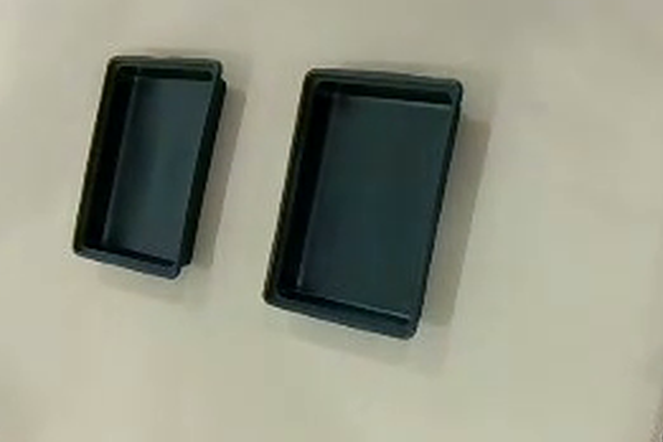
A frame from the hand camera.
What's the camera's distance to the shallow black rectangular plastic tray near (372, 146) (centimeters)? About 69.5 cm
